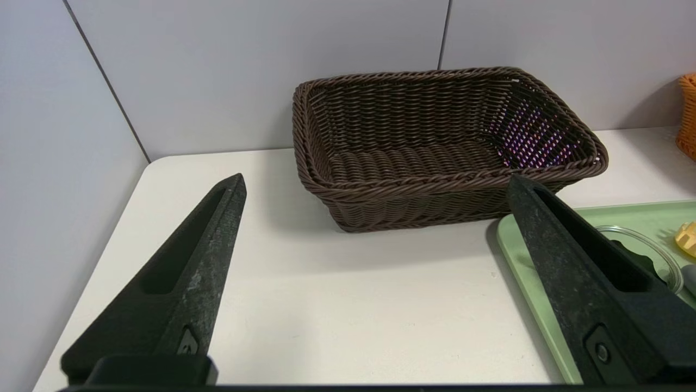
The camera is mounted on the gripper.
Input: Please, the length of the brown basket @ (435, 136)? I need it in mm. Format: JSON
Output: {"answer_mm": 300}
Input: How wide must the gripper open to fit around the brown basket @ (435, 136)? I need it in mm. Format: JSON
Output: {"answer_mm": 190}
